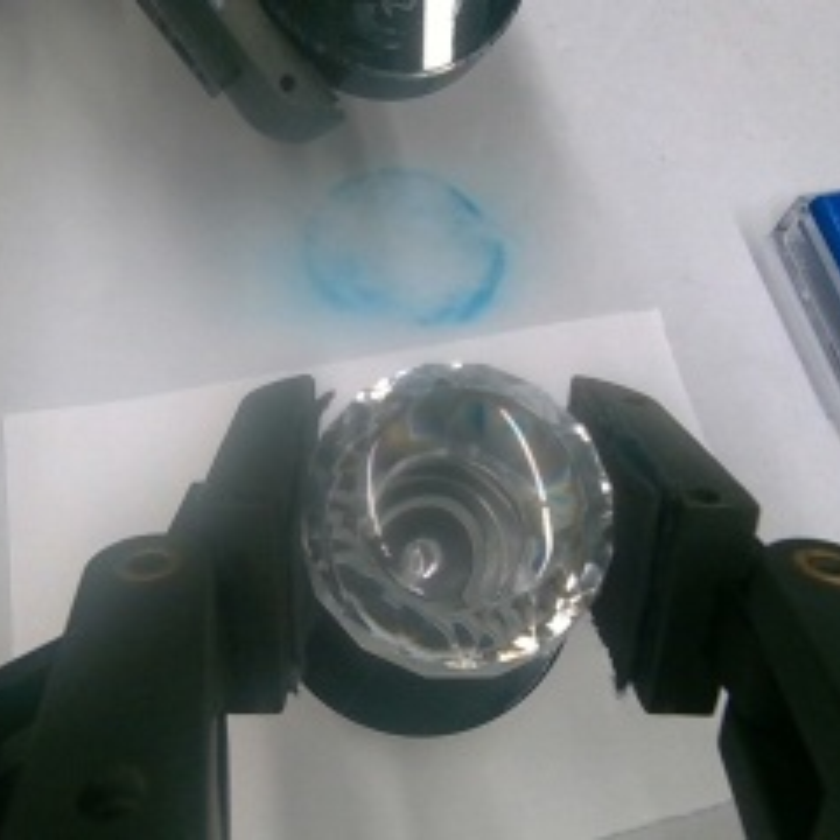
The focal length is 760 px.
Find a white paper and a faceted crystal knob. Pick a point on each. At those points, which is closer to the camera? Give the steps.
White paper: at (579, 768), depth ~ 14.2 cm
Faceted crystal knob: at (460, 498), depth ~ 8.6 cm
Depths: 8.6 < 14.2
Answer: faceted crystal knob
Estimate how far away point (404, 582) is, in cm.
8.3
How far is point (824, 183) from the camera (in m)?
0.20
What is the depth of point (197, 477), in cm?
16.2
